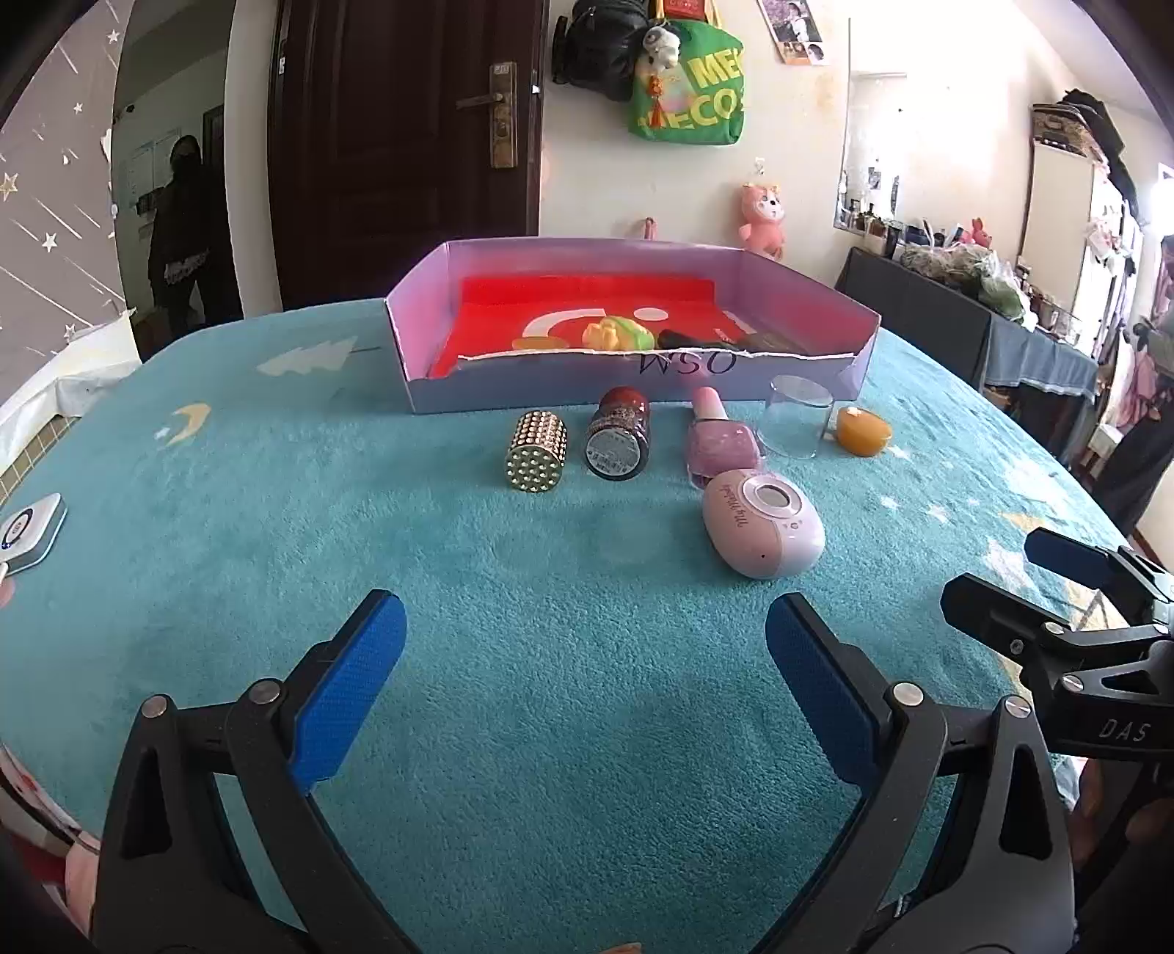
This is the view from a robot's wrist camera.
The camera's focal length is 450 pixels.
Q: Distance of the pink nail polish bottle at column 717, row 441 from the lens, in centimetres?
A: 20.1 cm
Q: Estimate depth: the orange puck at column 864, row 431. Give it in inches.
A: 8.9 in
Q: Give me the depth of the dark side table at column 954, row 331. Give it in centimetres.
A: 88.7 cm
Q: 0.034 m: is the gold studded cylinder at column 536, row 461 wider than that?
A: No
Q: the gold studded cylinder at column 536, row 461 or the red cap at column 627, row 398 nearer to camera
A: The gold studded cylinder
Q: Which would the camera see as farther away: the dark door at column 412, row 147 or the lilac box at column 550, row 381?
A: The dark door
